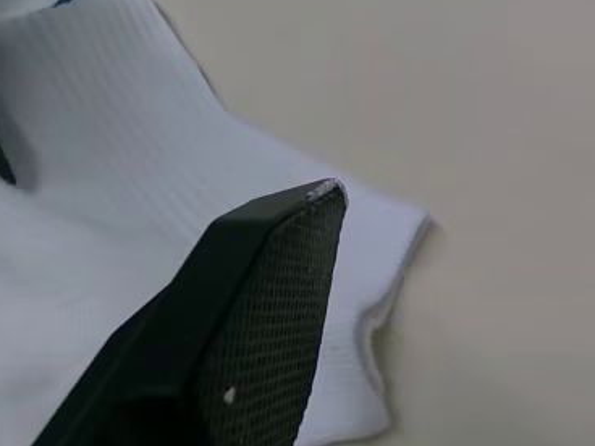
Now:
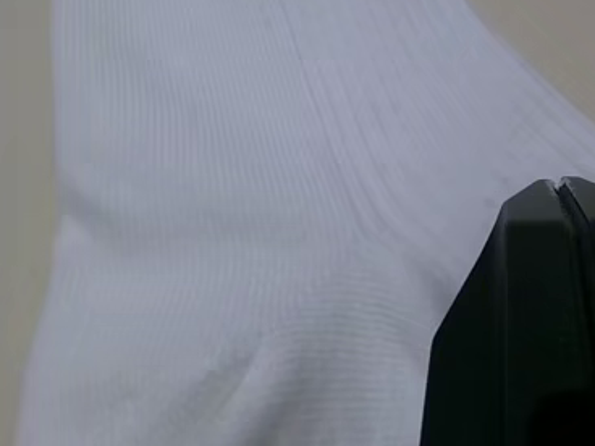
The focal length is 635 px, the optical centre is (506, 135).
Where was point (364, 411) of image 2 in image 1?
out of view
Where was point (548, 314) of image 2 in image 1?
on the gripper
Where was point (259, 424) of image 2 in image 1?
out of view
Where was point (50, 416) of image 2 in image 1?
out of view
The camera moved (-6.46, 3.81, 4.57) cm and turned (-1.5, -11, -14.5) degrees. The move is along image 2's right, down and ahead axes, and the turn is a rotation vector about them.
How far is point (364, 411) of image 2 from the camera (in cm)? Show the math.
In image 1: out of view, so can't triangulate
Estimated depth ≈ 8.1 cm
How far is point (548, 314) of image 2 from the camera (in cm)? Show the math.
In image 1: it moves with the camera, so can't triangulate
Estimated depth ≈ 6.2 cm
